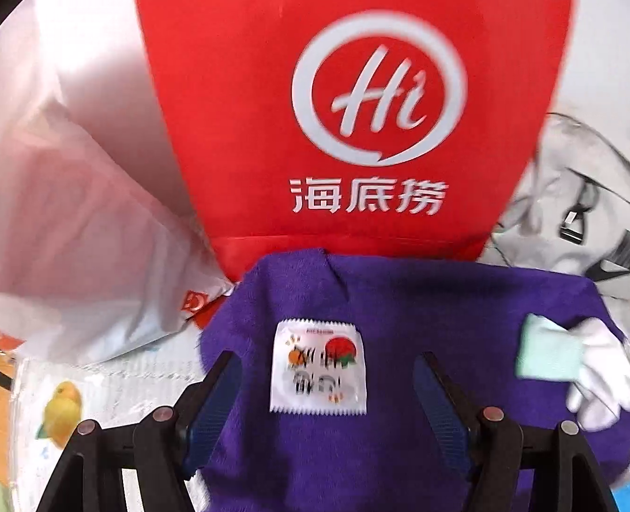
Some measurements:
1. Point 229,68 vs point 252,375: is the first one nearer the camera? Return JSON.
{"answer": true}
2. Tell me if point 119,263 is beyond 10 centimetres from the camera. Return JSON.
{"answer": true}
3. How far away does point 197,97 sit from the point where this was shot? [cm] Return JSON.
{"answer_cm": 11.8}
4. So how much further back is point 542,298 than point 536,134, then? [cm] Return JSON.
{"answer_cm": 7.8}
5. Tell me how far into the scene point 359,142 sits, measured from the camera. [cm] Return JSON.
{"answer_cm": 14.1}
